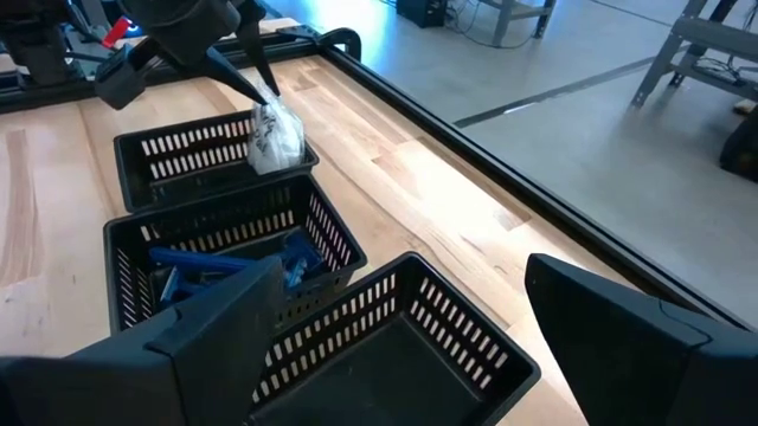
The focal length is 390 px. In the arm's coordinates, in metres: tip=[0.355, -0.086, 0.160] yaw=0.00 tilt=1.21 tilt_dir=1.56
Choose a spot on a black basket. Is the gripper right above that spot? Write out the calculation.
Black basket: at (180, 160)
Going straight down, the gripper lands: below the image
Error right in the image ~ -0.203 m
Error up in the image ~ 0.246 m
Image right, in the arm's axes = (cos(yaw), sin(yaw)) = (cos(0.00), sin(0.00)) = (1.000, 0.000)
Image up, in the arm's axes = (-sin(yaw), cos(yaw)) = (0.000, 1.000)
Move = error right * image right + error up * image up = -0.203 * (1.000, 0.000) + 0.246 * (0.000, 1.000) = (-0.203, 0.246) m
New position = tip + move = (0.355, -0.086) + (-0.203, 0.246) = (0.152, 0.160) m
Length of the move = sqrt((-0.203)**2 + 0.246**2) = 0.319 m
Lined up (within 0.02 m)? 0.319 >= 0.02, so no
